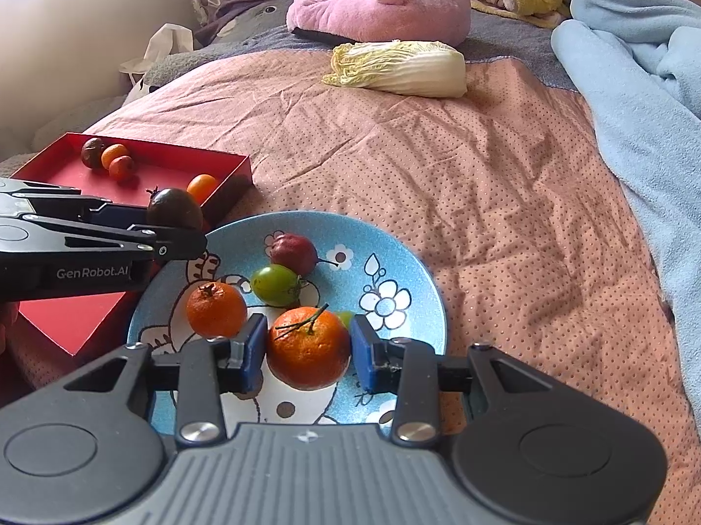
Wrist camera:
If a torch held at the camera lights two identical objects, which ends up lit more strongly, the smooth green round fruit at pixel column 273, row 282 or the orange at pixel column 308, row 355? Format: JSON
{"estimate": "the orange"}
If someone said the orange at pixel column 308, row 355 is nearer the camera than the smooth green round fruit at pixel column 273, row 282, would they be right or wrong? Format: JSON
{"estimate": "right"}
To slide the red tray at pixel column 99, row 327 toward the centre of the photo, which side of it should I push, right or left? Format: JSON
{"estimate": "left"}
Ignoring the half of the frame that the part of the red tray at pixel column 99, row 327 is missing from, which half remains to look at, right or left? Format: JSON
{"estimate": "left"}
